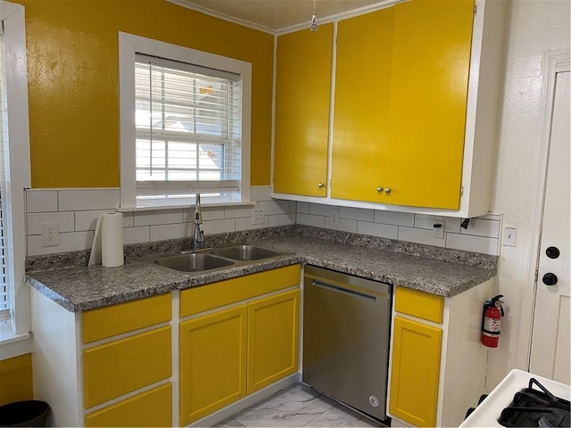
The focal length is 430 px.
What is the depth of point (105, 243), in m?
2.271
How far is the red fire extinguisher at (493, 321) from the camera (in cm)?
234.6
